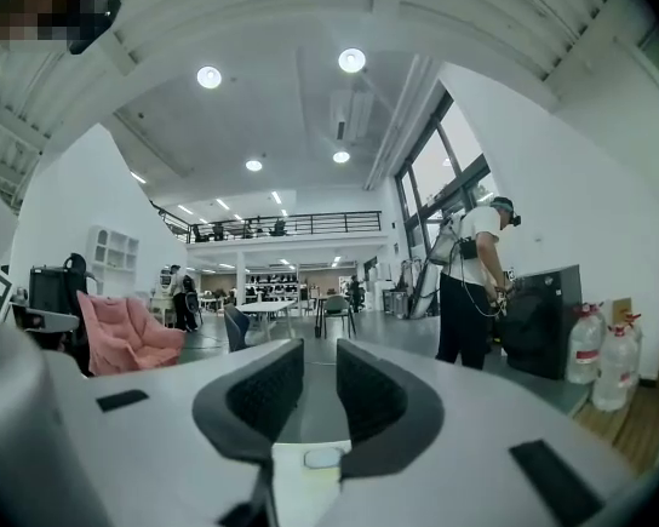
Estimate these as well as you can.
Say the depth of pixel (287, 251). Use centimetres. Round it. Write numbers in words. six hundred forty-seven centimetres
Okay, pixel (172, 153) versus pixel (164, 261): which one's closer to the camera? pixel (164, 261)
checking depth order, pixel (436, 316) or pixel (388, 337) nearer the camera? pixel (388, 337)
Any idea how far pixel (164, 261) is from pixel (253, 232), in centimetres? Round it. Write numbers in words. three hundred forty-seven centimetres
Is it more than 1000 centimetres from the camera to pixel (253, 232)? no
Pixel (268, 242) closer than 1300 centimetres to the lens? yes
